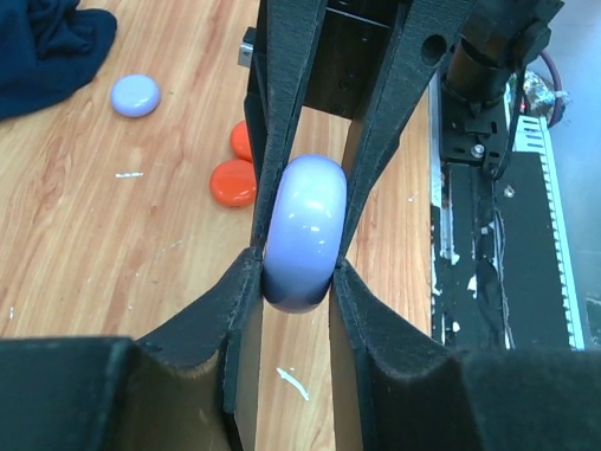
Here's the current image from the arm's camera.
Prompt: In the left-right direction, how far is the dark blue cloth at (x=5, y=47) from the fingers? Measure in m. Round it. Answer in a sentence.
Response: The left/right displacement of the dark blue cloth at (x=5, y=47) relative to the tool tip is 0.29 m left.

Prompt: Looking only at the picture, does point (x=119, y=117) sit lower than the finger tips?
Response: No.

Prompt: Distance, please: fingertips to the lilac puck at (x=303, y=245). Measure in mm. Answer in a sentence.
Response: The distance from the fingertips to the lilac puck at (x=303, y=245) is 25 mm.

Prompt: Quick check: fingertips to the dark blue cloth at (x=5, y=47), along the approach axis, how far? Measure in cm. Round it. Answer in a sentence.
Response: Only counting the approach direction, the dark blue cloth at (x=5, y=47) is forward of the fingertip plane by 31 cm.

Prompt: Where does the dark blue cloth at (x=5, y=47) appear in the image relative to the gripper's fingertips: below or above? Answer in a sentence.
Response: In the image, the dark blue cloth at (x=5, y=47) is above the gripper's fingertips.

